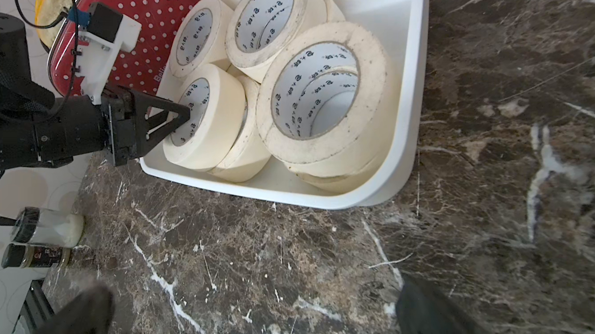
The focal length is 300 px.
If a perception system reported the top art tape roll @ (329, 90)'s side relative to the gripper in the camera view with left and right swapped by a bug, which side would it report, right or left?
Left.
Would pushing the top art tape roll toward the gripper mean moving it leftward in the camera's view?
Yes.
